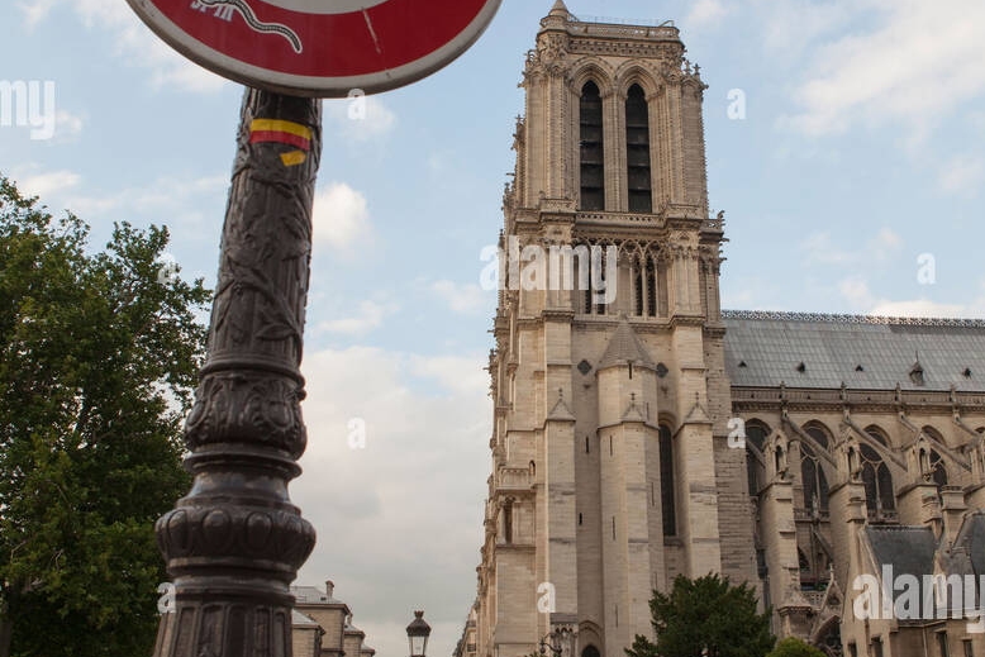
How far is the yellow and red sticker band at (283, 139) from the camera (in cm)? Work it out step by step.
Endpoints: (249, 139), (312, 139)
Physical size ≈ 14.3 cm
Size in the image = 312 - 249 = 63 px
Focal length ≈ 1090 px
Depth = focal length * physical size / size in the image = 1090 * 14.3 / 63 = 247.4 cm
